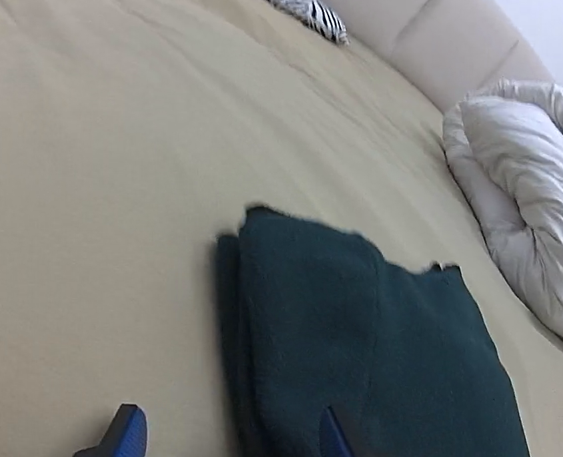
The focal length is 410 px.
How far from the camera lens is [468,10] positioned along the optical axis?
1.43 m

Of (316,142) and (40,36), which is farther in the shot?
(316,142)

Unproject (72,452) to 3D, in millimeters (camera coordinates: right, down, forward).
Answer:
(-65, 68, 102)

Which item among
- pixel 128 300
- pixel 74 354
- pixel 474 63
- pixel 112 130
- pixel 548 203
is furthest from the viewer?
pixel 474 63

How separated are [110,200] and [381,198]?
0.31 meters

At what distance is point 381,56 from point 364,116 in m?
1.08

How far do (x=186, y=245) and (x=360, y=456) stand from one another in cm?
14.0

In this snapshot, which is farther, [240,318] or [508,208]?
[508,208]

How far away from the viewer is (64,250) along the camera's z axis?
0.499ft

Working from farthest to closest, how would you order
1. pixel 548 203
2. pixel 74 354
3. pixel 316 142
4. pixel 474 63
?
pixel 474 63
pixel 548 203
pixel 316 142
pixel 74 354

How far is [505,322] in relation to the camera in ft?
1.58

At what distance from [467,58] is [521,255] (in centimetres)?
127.5

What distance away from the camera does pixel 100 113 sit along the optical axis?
9.13 inches

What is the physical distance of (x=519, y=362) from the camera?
0.44 meters

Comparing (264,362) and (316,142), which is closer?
(264,362)

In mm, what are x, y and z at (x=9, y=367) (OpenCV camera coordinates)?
(-89, 42, 107)

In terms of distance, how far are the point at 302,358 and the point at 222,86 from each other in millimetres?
283

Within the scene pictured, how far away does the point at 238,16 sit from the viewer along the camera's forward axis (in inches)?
24.74

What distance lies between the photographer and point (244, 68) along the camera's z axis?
0.45m

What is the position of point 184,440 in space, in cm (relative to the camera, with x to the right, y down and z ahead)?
(-3.4, 7.6, 13.0)

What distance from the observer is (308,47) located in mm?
876

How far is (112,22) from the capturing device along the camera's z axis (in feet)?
1.14

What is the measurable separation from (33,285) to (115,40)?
27.3 cm
